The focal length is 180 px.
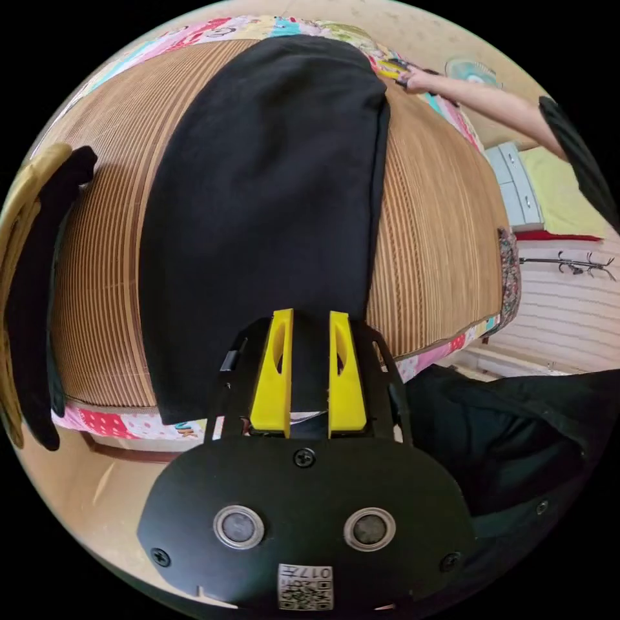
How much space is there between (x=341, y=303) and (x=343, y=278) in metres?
0.03

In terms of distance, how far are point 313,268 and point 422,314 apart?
22.8 cm

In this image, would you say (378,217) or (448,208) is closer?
(378,217)

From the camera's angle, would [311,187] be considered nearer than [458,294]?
Yes

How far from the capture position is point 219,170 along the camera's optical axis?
6.03 inches

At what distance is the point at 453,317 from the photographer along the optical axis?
13.78 inches

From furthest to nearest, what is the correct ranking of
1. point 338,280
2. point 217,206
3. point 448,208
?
point 448,208
point 338,280
point 217,206

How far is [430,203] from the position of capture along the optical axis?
0.30 meters

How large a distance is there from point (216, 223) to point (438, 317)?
15.99 inches

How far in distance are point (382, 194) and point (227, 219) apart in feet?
0.79

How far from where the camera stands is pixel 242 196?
16.9 cm

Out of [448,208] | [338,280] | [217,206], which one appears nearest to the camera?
[217,206]

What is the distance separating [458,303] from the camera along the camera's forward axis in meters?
0.36

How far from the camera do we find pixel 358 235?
0.23m

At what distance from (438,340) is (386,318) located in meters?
0.17

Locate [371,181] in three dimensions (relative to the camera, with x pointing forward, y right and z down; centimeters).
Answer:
(23.4, 9.4, -21.7)

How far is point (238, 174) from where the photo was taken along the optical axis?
0.534ft

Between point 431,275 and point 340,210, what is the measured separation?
0.739 feet

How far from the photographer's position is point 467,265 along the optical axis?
15.00 inches

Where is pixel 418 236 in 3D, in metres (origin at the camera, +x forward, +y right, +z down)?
(0.286, 0.198, -0.151)

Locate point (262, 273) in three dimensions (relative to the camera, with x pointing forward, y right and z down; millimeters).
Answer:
(183, -53, -46)

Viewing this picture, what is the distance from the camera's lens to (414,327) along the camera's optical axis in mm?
295

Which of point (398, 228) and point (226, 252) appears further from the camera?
point (398, 228)
